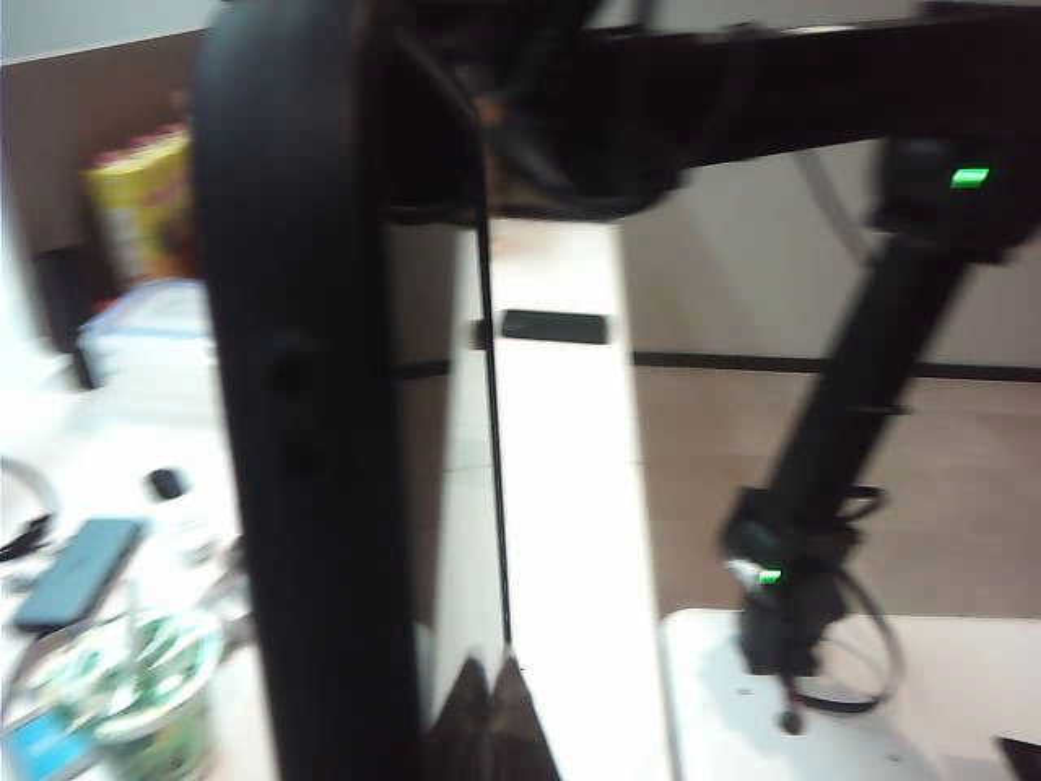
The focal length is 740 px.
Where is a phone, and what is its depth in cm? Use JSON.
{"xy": [70, 589], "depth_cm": 58.7}
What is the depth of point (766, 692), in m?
0.549
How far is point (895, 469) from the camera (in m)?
2.245
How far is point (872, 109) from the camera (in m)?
0.347
